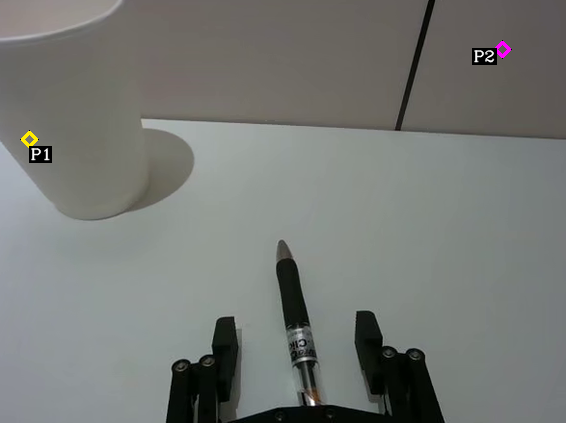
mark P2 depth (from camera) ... 259 mm
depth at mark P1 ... 189 mm
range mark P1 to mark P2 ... 295 mm
